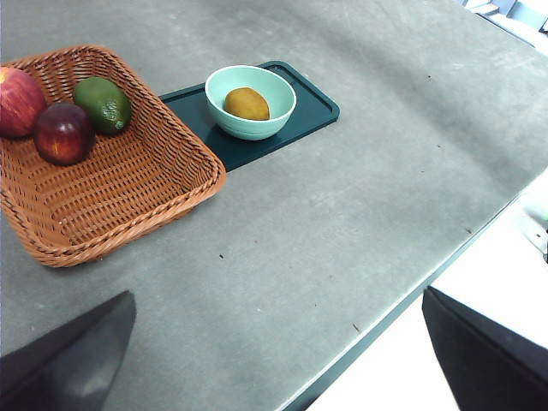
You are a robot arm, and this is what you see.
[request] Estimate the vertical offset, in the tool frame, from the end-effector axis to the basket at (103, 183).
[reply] 6.0 cm down
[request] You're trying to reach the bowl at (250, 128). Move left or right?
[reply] Left
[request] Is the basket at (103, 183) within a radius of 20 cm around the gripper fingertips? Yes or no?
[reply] No
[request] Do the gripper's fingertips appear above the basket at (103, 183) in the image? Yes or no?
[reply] No
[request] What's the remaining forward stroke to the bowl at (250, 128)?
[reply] 40.1 cm
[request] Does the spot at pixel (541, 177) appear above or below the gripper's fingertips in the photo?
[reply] Above
